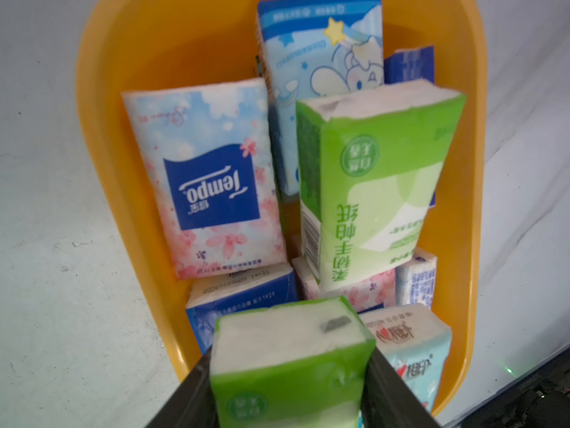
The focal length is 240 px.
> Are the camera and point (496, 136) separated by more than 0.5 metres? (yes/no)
no
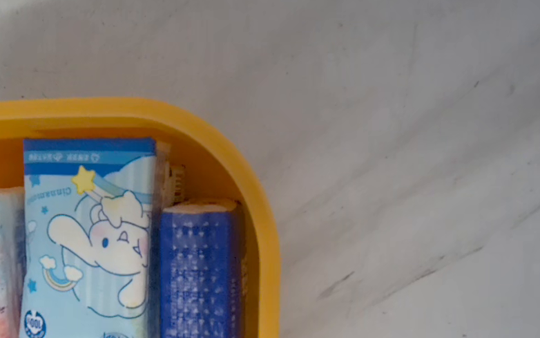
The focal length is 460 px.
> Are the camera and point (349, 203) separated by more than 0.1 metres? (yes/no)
yes
